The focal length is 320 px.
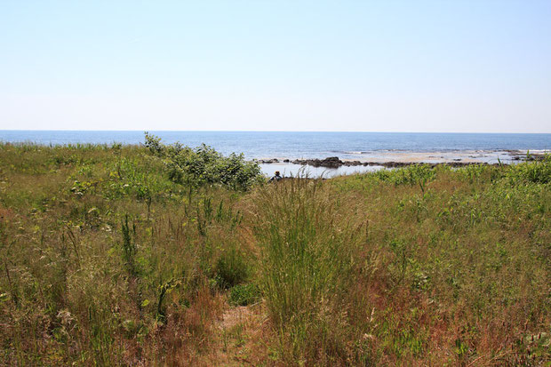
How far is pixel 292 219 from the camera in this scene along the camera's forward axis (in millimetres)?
3662

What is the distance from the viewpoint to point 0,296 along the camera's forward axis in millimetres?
3074

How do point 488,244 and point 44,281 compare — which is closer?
point 44,281

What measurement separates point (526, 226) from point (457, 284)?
124 inches

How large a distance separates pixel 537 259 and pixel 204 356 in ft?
15.8

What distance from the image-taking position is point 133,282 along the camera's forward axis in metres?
3.46

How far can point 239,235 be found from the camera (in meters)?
5.74

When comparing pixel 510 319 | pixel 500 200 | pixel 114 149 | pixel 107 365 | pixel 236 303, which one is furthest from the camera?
pixel 114 149

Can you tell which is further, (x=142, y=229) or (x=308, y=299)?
(x=142, y=229)

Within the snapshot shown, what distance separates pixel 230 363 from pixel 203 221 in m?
2.94

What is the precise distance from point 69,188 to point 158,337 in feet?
25.1

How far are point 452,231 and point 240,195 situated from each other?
629 cm

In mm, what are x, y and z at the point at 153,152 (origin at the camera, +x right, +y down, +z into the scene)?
(-5624, -1432, 14500)

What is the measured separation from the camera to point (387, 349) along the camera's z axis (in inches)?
115

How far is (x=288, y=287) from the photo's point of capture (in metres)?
3.04

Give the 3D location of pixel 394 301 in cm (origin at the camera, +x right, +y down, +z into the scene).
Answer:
(140, 140, 373)

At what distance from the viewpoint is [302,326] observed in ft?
9.25

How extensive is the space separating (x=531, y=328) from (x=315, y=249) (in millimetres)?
2358

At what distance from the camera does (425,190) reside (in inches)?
387

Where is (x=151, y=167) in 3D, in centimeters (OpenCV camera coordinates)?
(-461, -59, 1170)

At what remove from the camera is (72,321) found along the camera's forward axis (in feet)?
10.4

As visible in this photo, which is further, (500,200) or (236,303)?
(500,200)

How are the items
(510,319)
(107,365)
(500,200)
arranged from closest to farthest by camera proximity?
(107,365) → (510,319) → (500,200)
